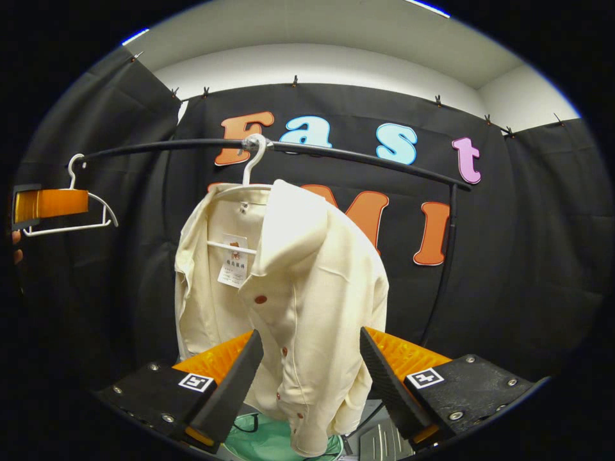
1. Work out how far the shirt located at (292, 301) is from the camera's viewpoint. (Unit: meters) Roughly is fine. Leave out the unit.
0.24
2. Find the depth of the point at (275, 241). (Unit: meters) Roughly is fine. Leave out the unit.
0.22
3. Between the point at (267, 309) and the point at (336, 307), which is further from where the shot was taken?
point at (267, 309)
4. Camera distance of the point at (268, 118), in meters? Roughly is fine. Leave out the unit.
0.90
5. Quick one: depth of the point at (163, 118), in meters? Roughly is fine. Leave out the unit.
0.79
